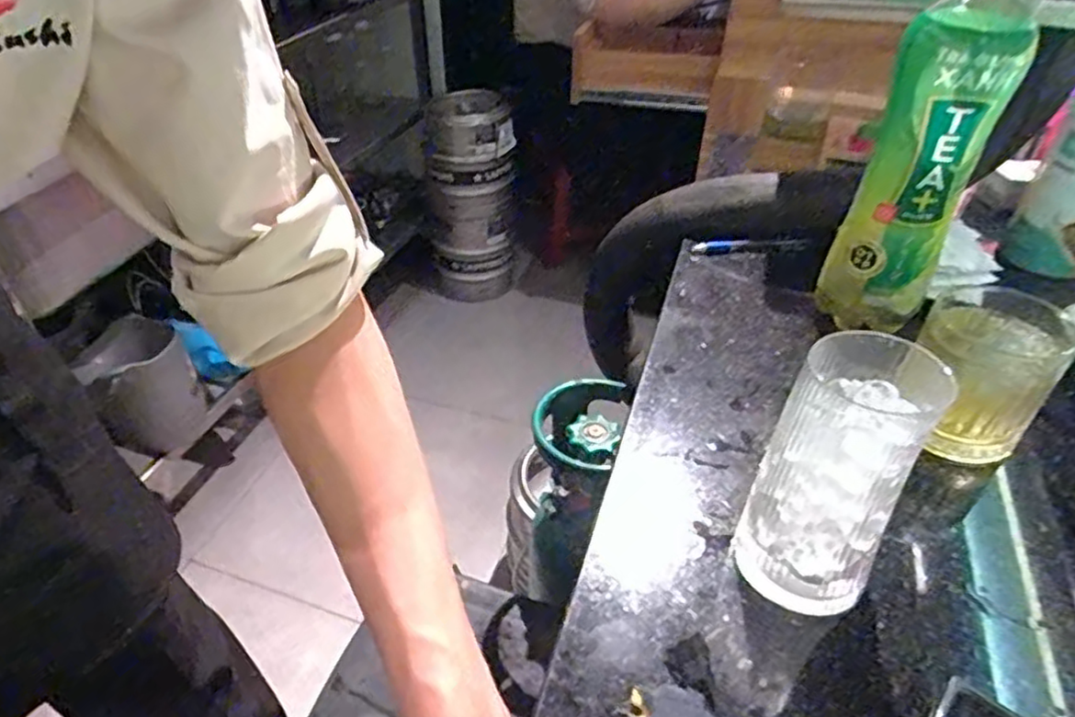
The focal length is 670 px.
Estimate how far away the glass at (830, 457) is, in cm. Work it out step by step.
Edges: (902, 337), (773, 604)
Actual size ≈ 16.4 cm
Apparent size = √((902 - 773)² + (604 - 337)²) = 297 px
Depth = focal length × actual size / apparent size = 670 × 16.4 / 297 = 37.0 cm
